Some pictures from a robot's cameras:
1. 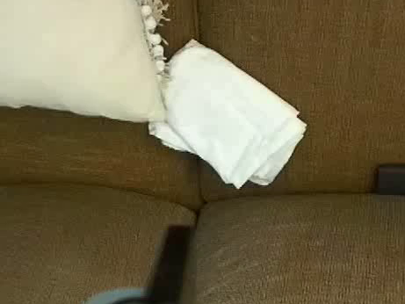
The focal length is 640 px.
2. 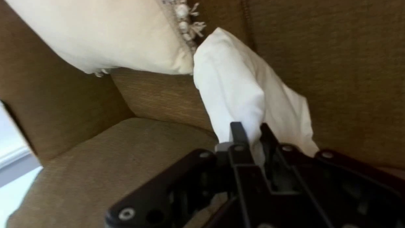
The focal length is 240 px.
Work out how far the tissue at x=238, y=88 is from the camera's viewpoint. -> Roughly 0.18 metres from the viewpoint.
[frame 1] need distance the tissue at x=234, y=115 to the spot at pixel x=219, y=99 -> My estimate is 0.03 metres.
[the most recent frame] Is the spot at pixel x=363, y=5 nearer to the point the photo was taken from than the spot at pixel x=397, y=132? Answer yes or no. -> yes
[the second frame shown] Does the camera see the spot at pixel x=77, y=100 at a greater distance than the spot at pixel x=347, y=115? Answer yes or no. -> yes
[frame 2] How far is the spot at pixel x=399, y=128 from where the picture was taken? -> Estimated at 0.22 metres.
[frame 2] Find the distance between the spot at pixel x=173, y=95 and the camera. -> Roughly 0.48 metres.
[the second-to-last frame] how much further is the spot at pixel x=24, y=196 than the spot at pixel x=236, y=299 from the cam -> My estimate is 0.24 metres.
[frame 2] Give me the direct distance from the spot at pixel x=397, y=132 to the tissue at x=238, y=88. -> roughly 0.16 metres
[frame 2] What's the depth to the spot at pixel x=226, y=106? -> 0.19 metres.
